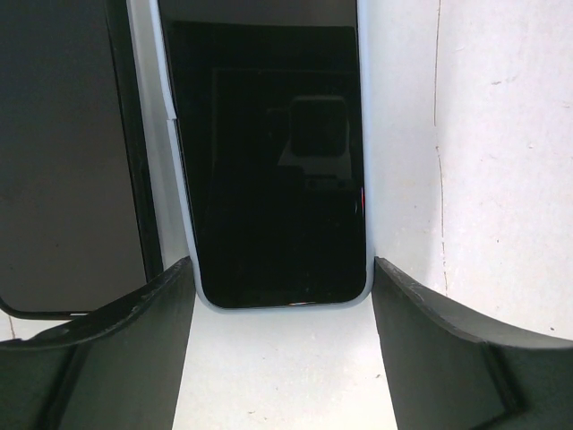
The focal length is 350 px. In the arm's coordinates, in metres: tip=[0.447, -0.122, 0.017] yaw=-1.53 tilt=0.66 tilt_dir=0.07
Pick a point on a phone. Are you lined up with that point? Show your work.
Phone: at (269, 161)
Spot straight below the gripper: (285, 259)
Error right in the image ≈ -0.005 m
Error up in the image ≈ 0.042 m
Image right, in the arm's axes = (cos(yaw), sin(yaw)) = (cos(-1.53), sin(-1.53)) = (0.041, -0.999)
Image up, in the arm's axes = (-sin(yaw), cos(yaw)) = (0.999, 0.041)
Move = error right × image right + error up × image up = -0.005 × (0.041, -0.999) + 0.042 × (0.999, 0.041) = (0.042, 0.007) m
New position = tip + move = (0.447, -0.122) + (0.042, 0.007) = (0.489, -0.115) m
Distance to move = √(0.042² + 0.007²) = 0.043 m
Lined up (within 0.02 m)? 0.043 ≥ 0.02, so no
